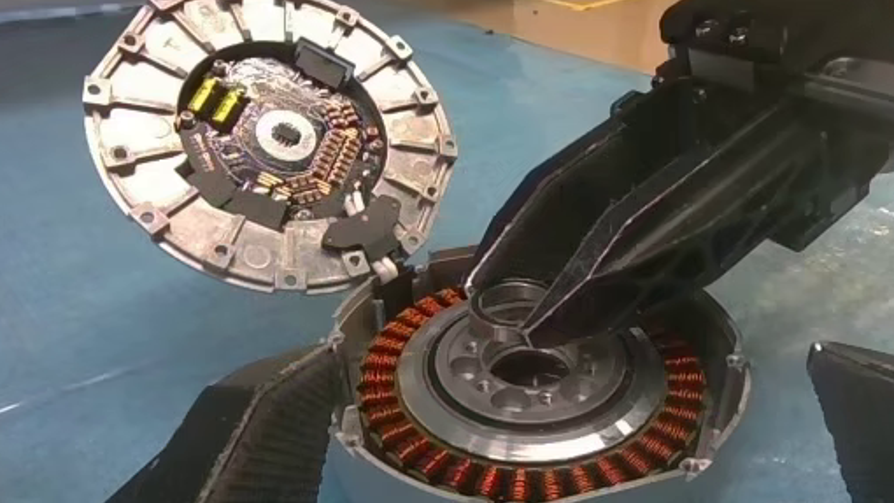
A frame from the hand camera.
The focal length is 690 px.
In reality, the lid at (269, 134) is 9 centimeters wide.
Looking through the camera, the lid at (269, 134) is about 18 centimeters away.
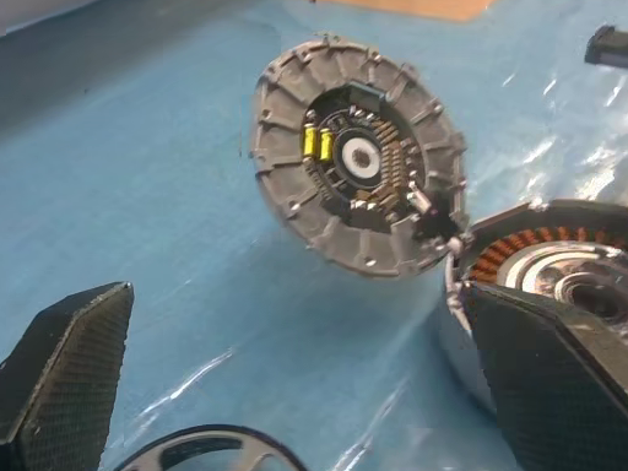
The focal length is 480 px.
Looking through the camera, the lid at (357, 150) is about 17 centimeters away.
